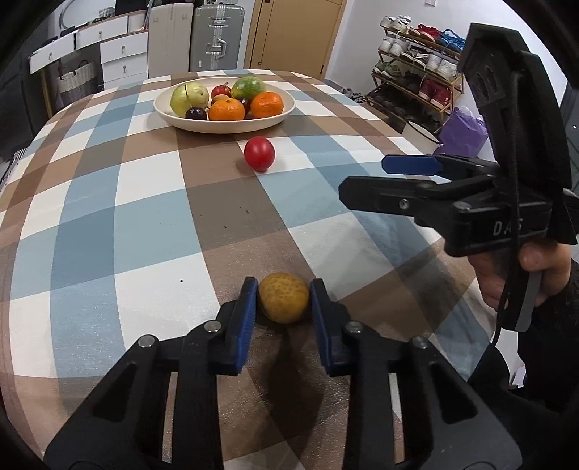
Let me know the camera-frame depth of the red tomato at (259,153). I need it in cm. 23.4
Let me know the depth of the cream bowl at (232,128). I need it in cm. 26.5
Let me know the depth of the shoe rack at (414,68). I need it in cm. 134.7
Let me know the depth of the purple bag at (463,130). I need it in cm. 107.5
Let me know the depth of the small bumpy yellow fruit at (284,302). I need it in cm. 12.0
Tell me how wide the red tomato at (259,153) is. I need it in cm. 3.6
